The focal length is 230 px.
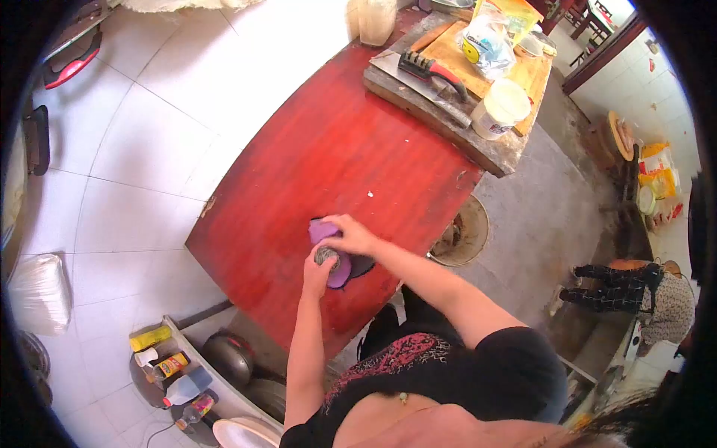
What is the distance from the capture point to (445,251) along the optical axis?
4.175 ft

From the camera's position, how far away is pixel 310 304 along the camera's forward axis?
43.8cm

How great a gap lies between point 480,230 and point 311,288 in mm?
926

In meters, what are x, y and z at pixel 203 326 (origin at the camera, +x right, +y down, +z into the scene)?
(-0.831, 0.540, 0.971)

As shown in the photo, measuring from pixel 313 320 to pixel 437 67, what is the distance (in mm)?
654

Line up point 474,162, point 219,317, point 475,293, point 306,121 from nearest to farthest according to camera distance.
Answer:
point 475,293 → point 474,162 → point 306,121 → point 219,317

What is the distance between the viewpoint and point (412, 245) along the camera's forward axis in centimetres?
58.7

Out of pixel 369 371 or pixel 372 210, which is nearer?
pixel 369 371

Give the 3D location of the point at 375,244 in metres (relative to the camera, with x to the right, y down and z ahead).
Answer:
(0.041, 0.032, 0.463)

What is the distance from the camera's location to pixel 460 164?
1.825 ft

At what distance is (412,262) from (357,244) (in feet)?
0.384

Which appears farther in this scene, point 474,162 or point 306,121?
point 306,121

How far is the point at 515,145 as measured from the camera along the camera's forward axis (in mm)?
490

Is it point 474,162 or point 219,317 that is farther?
point 219,317

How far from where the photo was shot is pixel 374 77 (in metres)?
0.522

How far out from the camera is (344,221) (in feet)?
1.746

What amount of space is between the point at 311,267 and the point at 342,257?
0.269 ft

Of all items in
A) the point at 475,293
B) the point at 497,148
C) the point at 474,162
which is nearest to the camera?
the point at 475,293

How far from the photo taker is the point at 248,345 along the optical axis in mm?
1254

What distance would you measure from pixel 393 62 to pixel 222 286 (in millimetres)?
832

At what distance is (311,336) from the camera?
41.6cm

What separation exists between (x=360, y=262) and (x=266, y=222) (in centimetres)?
29.6

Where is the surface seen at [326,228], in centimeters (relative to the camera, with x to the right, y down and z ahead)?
(-6.5, 0.0, 52.0)
